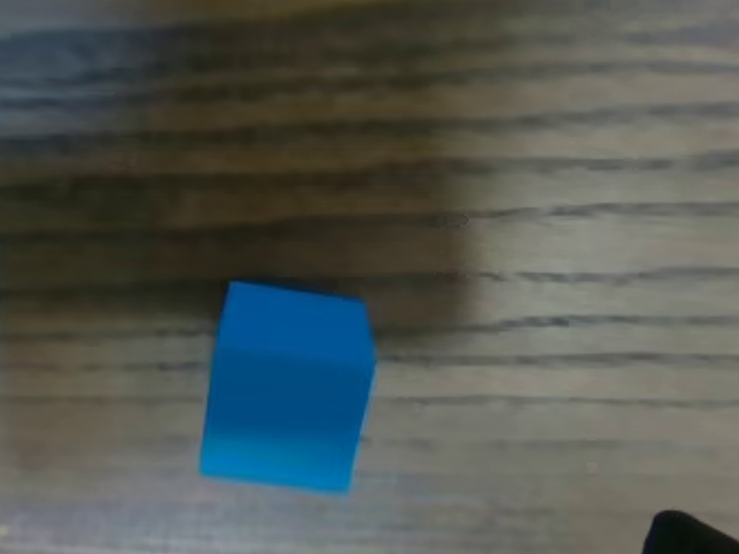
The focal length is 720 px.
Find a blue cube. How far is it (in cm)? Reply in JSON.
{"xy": [288, 389], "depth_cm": 11.1}
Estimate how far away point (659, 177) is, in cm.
12.4
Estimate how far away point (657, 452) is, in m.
0.147
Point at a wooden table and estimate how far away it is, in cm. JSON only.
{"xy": [727, 188], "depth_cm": 12.5}
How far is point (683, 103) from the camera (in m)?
0.119
